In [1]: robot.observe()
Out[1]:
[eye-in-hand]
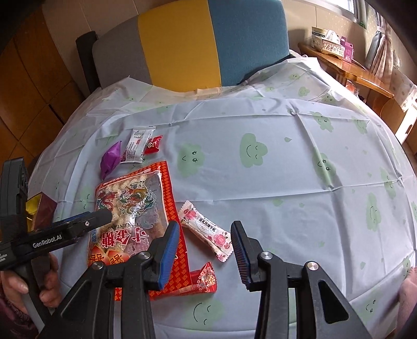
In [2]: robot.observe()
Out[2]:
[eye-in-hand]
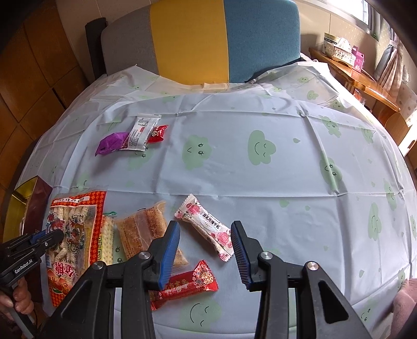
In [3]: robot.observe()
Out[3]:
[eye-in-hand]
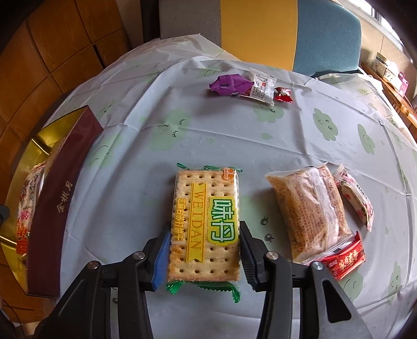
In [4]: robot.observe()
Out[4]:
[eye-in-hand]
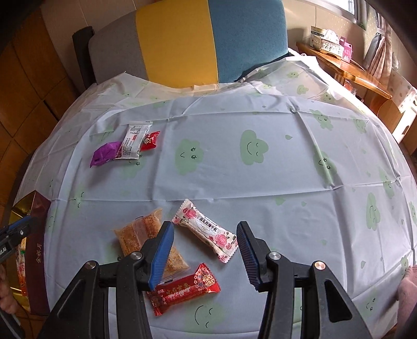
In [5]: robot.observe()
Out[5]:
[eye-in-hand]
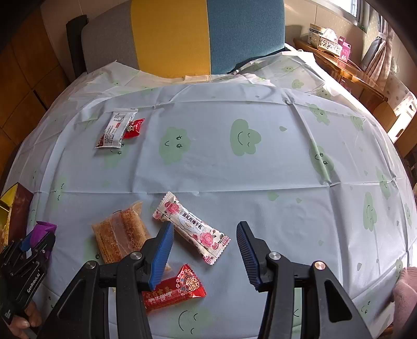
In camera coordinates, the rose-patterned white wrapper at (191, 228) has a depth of 5.7 in.
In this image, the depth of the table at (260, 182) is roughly 7.2 in.
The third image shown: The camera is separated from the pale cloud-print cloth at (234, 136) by 6.9 in.
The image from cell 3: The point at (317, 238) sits 3.9 in from the camera.
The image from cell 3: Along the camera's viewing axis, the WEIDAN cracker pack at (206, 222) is 4.2 in out.
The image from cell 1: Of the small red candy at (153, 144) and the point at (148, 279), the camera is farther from the small red candy at (153, 144).
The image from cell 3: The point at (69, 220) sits 5.3 in from the camera.
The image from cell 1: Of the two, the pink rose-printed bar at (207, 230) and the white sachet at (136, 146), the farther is the white sachet.
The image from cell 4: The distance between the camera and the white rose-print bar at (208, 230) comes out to 6.5 in.
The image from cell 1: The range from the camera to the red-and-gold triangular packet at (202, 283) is 5.3 in.
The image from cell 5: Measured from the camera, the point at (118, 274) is 2.2 in away.
